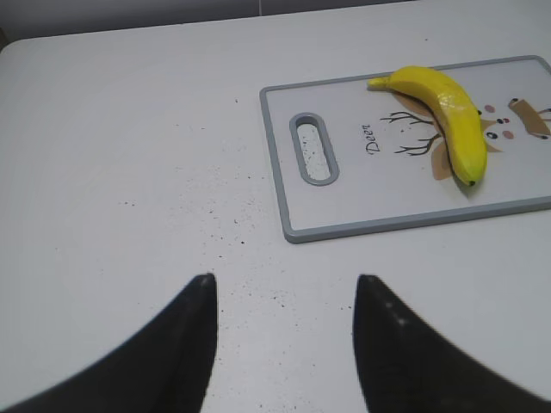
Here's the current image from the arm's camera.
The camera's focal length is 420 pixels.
How far is pixel (380, 349) from me, looking through this camera? Measure in centimetres. Return JSON.
Answer: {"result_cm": 9.5}
Pixel (424, 113) vs pixel (350, 389): is the first one farther from the camera? Return JSON.
Answer: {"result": true}
Check which of pixel (156, 307) and pixel (149, 72) is farther from the camera. Return JSON.
Answer: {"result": "pixel (149, 72)"}
